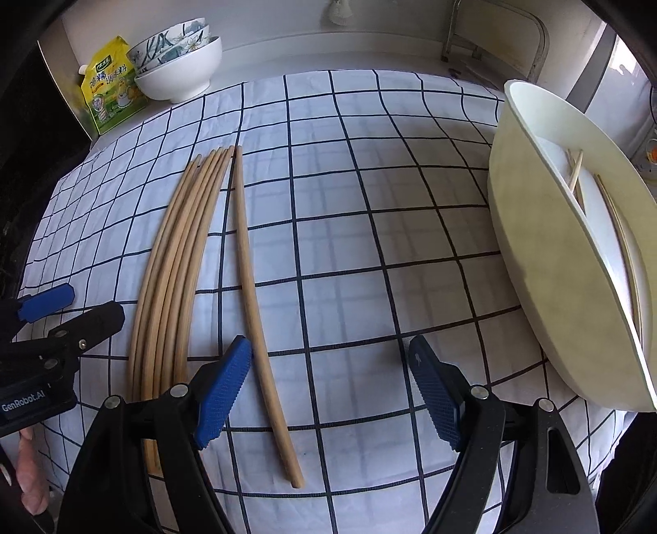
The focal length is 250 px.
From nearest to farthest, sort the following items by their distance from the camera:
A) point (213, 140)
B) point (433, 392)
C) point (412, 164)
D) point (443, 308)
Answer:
point (433, 392) < point (443, 308) < point (412, 164) < point (213, 140)

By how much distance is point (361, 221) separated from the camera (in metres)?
0.152

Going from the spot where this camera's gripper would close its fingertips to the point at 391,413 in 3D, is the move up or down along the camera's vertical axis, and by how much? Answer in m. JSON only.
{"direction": "down", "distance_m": 0.029}

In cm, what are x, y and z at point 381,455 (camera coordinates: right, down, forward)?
(2.6, 8.6, 10.0)

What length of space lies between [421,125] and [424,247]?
139mm

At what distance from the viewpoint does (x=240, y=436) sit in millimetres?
106

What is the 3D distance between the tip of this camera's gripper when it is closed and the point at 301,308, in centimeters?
2.7

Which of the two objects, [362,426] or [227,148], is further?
[227,148]

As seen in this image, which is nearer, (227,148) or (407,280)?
(407,280)

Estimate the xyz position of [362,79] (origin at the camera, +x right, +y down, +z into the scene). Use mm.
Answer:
(34, -205, 197)

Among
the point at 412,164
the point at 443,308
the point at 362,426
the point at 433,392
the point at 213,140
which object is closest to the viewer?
the point at 433,392

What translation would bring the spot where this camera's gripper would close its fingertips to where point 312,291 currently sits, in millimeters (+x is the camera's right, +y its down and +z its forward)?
(-10, -30, 6)

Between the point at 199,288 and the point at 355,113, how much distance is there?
0.657ft

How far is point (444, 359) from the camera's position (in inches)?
4.64

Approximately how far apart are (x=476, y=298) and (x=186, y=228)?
188 mm

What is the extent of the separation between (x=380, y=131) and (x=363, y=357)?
18.2 cm

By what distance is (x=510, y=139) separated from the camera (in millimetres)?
94

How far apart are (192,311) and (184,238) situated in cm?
5.0

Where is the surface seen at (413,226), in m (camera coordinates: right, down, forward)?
(0.052, -0.034, 0.149)

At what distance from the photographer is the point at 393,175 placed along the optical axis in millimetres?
167

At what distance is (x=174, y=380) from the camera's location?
0.112 meters

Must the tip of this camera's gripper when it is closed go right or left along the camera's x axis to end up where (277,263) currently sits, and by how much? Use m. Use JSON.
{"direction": "left", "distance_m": 0.031}

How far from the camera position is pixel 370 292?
0.439 feet

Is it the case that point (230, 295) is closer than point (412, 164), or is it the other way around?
point (230, 295)

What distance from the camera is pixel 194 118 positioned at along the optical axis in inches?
8.04

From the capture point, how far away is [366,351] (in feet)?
0.400

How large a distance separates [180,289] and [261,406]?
82mm
